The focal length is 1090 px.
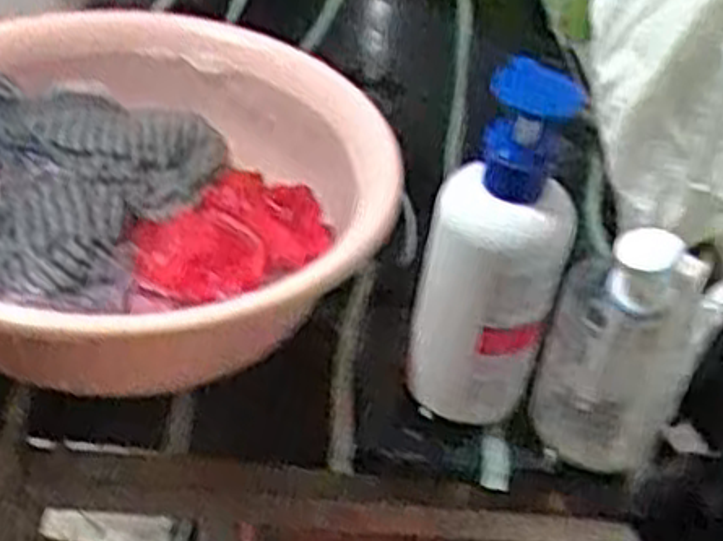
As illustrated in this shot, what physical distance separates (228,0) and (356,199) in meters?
0.448

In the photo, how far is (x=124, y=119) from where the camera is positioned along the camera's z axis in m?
0.670

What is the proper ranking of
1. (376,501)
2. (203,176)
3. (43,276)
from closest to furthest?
(43,276) → (203,176) → (376,501)

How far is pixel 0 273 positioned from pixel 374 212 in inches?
8.16

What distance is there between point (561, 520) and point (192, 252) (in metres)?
0.311

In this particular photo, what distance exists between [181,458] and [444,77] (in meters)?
0.427

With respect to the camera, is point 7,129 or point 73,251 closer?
point 73,251

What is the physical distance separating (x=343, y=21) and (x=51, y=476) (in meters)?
0.539

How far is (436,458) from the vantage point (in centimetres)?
61.8

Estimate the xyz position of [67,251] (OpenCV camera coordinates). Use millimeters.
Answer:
(-153, -10, 564)

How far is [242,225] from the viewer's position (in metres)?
0.603

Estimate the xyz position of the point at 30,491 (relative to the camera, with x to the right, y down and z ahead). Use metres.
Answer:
(-0.211, 0.141, 0.687)

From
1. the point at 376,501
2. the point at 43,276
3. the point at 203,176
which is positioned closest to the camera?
the point at 43,276

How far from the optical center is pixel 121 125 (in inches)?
26.06

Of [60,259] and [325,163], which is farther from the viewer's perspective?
[325,163]

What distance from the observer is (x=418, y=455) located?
615 millimetres

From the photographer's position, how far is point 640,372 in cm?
54.7

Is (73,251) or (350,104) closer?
(73,251)

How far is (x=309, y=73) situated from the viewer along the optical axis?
0.703 meters

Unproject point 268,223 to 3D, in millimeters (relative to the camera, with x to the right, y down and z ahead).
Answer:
(-51, -26, 602)

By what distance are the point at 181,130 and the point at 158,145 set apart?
0.083 feet

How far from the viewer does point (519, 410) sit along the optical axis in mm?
619

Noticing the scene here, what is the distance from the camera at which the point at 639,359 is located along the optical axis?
0.544 metres
